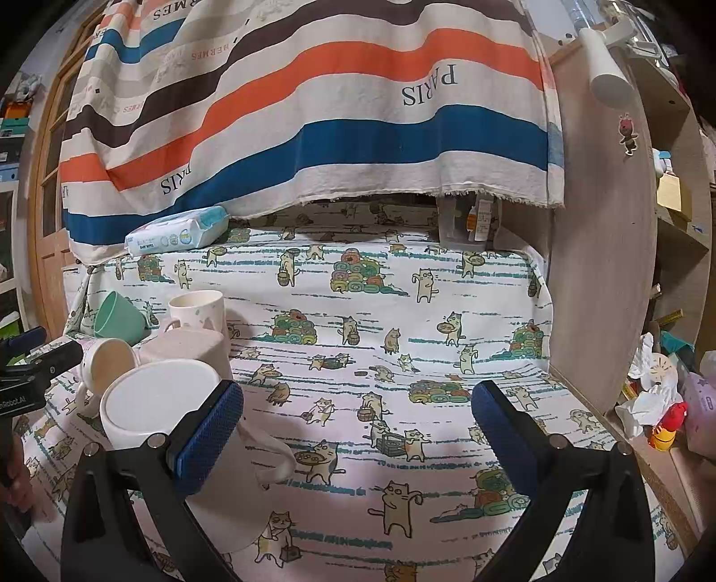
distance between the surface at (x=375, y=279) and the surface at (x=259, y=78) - 39.4cm
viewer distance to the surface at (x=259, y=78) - 32.1cm
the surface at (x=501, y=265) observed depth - 37.3cm
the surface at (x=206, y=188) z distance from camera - 43.8cm
